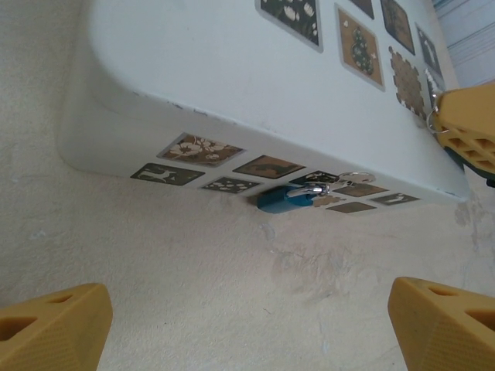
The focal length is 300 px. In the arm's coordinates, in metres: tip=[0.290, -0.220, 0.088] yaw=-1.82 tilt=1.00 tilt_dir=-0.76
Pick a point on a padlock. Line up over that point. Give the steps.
Padlock: pixel (283, 200)
Spot straight below the gripper: (157, 295)
Gap right in the picture ≈ 0.056 m
Gap up in the picture ≈ 0.051 m
Picture right, in the arm's axes = (cos(yaw), sin(yaw)) = (cos(-1.82), sin(-1.82)) = (-0.247, -0.969)
Picture up, in the arm's axes = (-sin(yaw), cos(yaw)) = (0.969, -0.247)
Move = gap right * picture right + gap up * picture up = 0.056 * (-0.247, -0.969) + 0.051 * (0.969, -0.247) = (0.036, -0.067) m
Target = tip + move = (0.290, -0.220) + (0.036, -0.067) = (0.326, -0.287) m
Length of the move = sqrt(0.036^2 + (-0.067)^2) = 0.076 m
Lined up already (within 0.02 m)? 0.076 >= 0.02, so no
